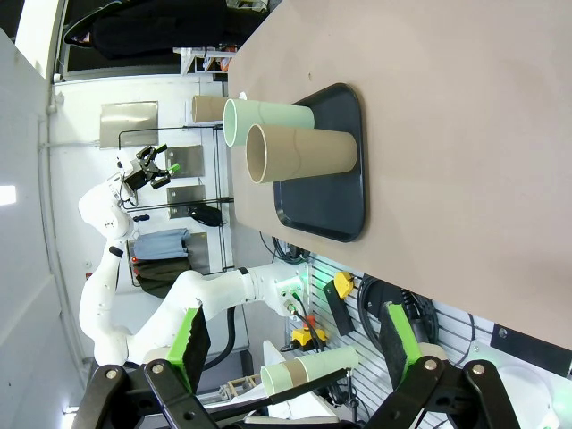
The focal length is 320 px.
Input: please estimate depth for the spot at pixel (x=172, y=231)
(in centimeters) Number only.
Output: 412.6
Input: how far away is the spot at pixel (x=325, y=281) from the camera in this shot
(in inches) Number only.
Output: 35.9
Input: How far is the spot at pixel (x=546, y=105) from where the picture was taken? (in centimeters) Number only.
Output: 21.8
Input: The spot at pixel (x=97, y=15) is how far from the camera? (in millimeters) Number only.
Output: 1703
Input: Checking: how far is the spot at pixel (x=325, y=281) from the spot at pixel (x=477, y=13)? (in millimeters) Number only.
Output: 771
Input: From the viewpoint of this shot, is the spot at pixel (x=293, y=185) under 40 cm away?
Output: no
